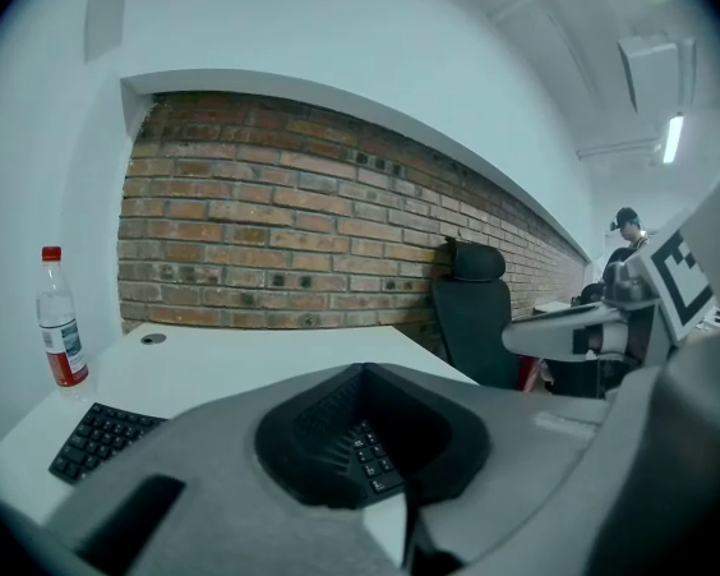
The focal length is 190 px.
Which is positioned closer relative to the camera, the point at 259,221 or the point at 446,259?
the point at 259,221

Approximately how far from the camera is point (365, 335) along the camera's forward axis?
590mm

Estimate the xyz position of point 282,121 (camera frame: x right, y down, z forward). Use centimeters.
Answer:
(-22.9, -48.7, 42.9)

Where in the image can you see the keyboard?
(104, 433)

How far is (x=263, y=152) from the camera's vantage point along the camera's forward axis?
0.433 meters

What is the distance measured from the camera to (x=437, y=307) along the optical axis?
561mm

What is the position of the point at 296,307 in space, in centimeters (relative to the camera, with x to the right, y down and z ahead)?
(-18.6, 5.8, 55.4)

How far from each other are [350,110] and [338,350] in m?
0.677

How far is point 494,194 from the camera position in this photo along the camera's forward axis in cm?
83.0

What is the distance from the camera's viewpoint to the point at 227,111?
0.359 m

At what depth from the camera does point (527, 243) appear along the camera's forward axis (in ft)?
3.449

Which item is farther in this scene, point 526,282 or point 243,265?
point 526,282

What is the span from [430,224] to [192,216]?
78.4 centimetres

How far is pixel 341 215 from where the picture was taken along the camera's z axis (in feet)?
1.825

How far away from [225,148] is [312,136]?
257 millimetres

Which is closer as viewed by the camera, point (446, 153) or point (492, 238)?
point (446, 153)

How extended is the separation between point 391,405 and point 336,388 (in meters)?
0.027

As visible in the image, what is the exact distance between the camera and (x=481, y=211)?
803mm
